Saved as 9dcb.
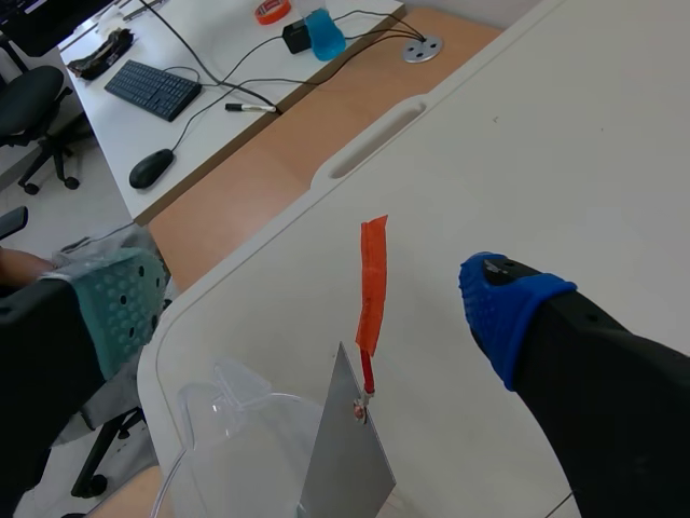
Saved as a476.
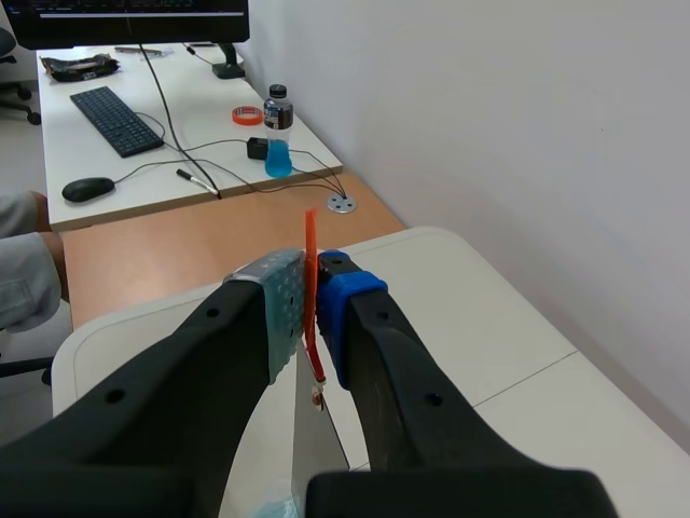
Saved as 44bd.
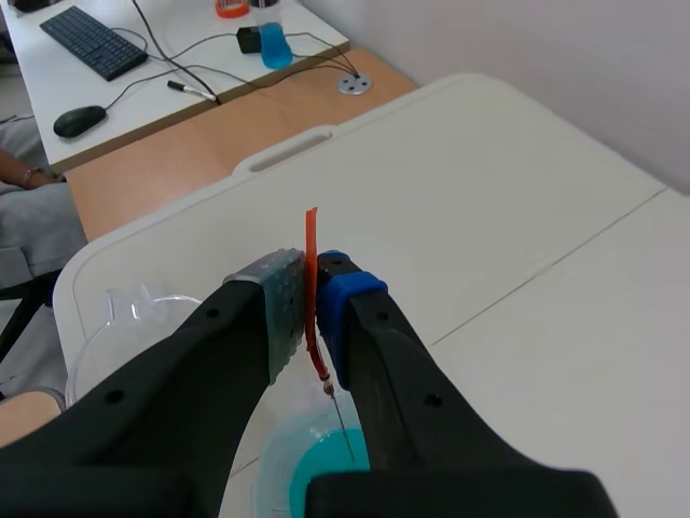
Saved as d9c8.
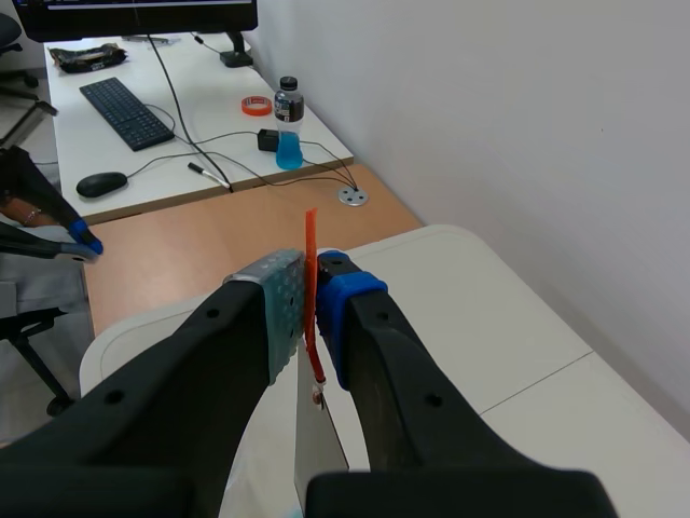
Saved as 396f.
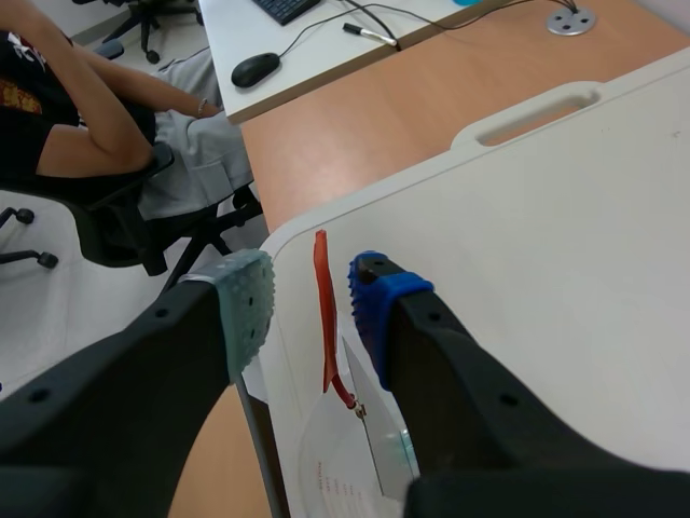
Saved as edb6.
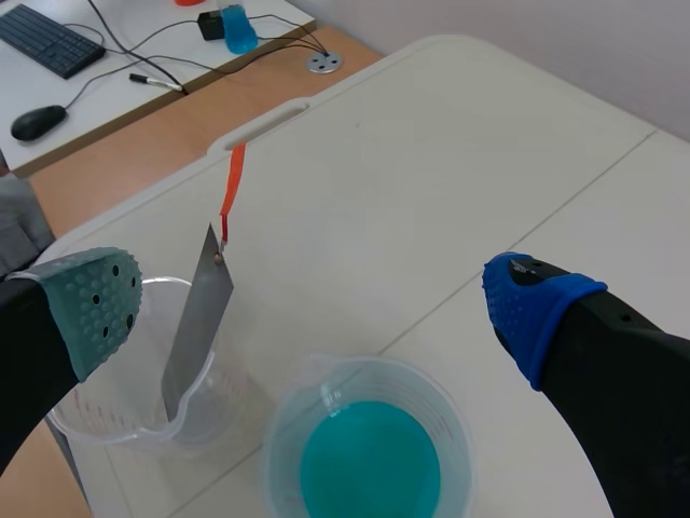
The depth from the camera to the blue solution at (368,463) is 0.246 m.
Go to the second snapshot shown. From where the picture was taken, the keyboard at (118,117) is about 1.156 m away.
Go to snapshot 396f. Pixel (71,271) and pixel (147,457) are 2.040 m apart.
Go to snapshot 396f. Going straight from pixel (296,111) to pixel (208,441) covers 0.552 m.
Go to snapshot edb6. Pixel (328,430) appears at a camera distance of 0.249 m.
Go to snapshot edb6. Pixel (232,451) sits 0.272 m from the camera.
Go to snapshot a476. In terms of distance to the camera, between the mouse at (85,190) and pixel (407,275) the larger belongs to the mouse at (85,190).
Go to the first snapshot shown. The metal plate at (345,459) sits 0.137 m from the camera.
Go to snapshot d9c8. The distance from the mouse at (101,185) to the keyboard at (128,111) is 0.343 m.
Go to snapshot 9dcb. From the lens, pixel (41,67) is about 2.324 m away.
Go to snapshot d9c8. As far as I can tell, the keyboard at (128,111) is 1.153 m from the camera.
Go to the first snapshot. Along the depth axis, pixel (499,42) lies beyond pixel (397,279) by 0.079 m.
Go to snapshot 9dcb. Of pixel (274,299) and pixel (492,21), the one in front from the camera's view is pixel (274,299).
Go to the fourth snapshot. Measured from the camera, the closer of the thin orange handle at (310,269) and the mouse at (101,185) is the thin orange handle.
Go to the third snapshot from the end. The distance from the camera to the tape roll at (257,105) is 1.253 m.
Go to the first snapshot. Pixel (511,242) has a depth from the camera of 0.271 m.
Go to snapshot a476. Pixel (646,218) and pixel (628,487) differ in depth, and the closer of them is pixel (628,487).
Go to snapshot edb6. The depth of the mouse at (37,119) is 0.793 m.
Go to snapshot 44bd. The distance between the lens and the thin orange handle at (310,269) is 0.123 m.
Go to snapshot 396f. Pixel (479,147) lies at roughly 0.342 m from the camera.
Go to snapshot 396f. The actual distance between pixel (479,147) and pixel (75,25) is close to 3.168 m.
